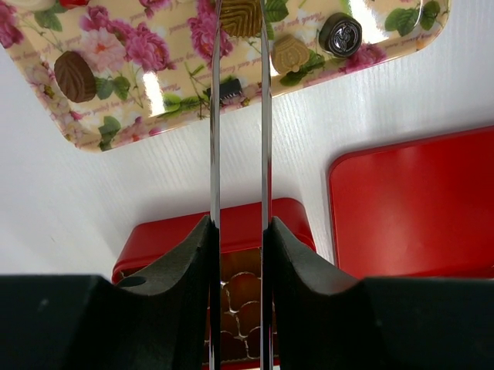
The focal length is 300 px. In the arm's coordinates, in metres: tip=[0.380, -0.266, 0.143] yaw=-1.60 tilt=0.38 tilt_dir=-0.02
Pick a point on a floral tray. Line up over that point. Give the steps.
Floral tray: pixel (147, 49)
Going straight down, the gripper lands at: (242, 138)
Gap right in the image ≈ -0.070 m
Gap up in the image ≈ 0.070 m
Image right, in the arm's axes = (cos(yaw), sin(yaw)) = (cos(-1.60), sin(-1.60)) = (-0.029, -1.000)
Image up, in the arm's axes = (-sin(yaw), cos(yaw)) = (1.000, -0.029)
Move = gap right * image right + gap up * image up = -0.070 * (-0.029, -1.000) + 0.070 * (1.000, -0.029) = (0.072, 0.068) m
New position = tip + move = (0.380, -0.266) + (0.072, 0.068) = (0.452, -0.198) m
Distance to move = sqrt(0.072^2 + 0.068^2) = 0.099 m
Already lined up (within 0.02 m)? 0.099 >= 0.02, so no
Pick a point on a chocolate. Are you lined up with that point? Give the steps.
Chocolate: pixel (74, 76)
Going straight down, the gripper lands at: (242, 138)
Gap right in the image ≈ -0.122 m
Gap up in the image ≈ 0.053 m
Image right, in the arm's axes = (cos(yaw), sin(yaw)) = (cos(-1.60), sin(-1.60)) = (-0.029, -1.000)
Image up, in the arm's axes = (-sin(yaw), cos(yaw)) = (1.000, -0.029)
Move = gap right * image right + gap up * image up = -0.122 * (-0.029, -1.000) + 0.053 * (1.000, -0.029) = (0.057, 0.120) m
New position = tip + move = (0.380, -0.266) + (0.057, 0.120) = (0.437, -0.146) m
Distance to move = sqrt(0.057^2 + 0.120^2) = 0.133 m
Lined up (within 0.02 m)? 0.133 >= 0.02, so no
